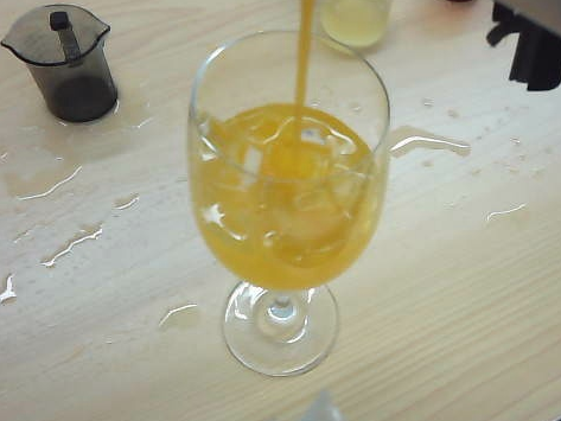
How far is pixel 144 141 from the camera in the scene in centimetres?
41.6

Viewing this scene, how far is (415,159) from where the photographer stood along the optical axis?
1.350 feet

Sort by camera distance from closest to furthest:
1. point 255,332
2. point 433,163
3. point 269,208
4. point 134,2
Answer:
point 269,208 < point 255,332 < point 433,163 < point 134,2

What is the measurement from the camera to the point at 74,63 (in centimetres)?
37.7

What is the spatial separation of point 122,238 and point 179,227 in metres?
0.037

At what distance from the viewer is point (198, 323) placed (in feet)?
1.121

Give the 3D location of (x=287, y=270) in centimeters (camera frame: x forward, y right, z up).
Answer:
(20.0, 0.3, -2.3)

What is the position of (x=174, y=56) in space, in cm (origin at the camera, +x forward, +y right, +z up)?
(46.3, -8.6, 12.6)

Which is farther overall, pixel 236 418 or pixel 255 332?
pixel 255 332

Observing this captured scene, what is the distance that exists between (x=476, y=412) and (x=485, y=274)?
9.5 centimetres

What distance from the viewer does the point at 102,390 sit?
320 mm

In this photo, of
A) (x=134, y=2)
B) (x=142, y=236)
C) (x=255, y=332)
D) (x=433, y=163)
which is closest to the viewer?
(x=255, y=332)

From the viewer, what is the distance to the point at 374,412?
12.30 inches

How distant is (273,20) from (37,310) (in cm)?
30.6

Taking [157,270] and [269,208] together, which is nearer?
[269,208]

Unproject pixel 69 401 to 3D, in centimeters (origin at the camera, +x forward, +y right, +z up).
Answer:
(31.7, -12.0, -11.0)

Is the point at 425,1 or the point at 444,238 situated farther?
the point at 425,1

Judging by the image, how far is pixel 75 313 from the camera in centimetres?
34.5

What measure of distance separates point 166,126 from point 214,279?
0.441 ft

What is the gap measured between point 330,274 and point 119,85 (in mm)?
302

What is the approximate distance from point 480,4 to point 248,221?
0.427 m

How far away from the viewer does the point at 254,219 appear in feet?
0.600

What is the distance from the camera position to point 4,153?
16.06 inches
